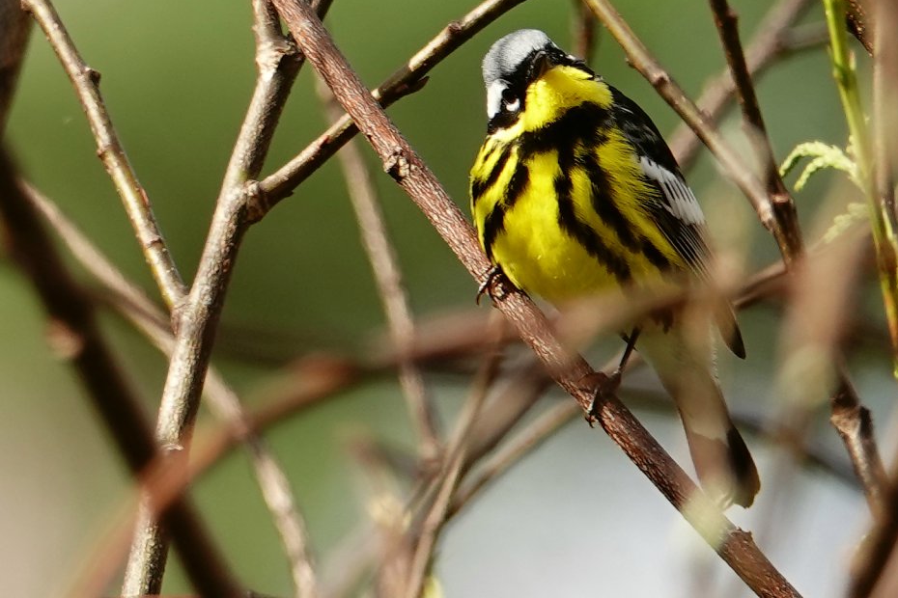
The camera sees pixel x=206, y=290 at a depth of 35.4 cm.
The depth of the thin twig at pixel x=390, y=298 is 39.6 cm.
Of the pair the branch at pixel x=462, y=34 and the bird at pixel x=604, y=227, the one farther out is the bird.
In this photo, of pixel x=572, y=86 and pixel x=264, y=16, the more distant one is pixel x=572, y=86.
Pixel x=610, y=160 lies at roughly 47.1 cm from the camera.
The estimated distance from pixel x=264, y=16 to the branch at pixel x=462, y=34 is 3.9 cm.
